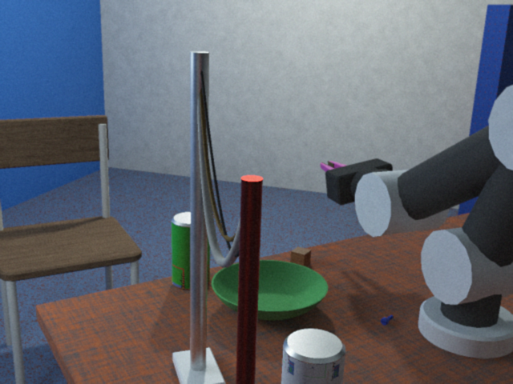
Prompt: Judge whether the cube at (300, 256) lies more than 20 inches away from the camera. Write 1 for yes and 0 for no.
Response: 1

Prompt: Camera-to-bowl at (275, 289) range?
Response: Approx. 39.4 inches.

Prompt: Next: depth of the spot at (395, 202) minus depth of the spot at (492, 266).
Response: Approx. 5.2 inches.

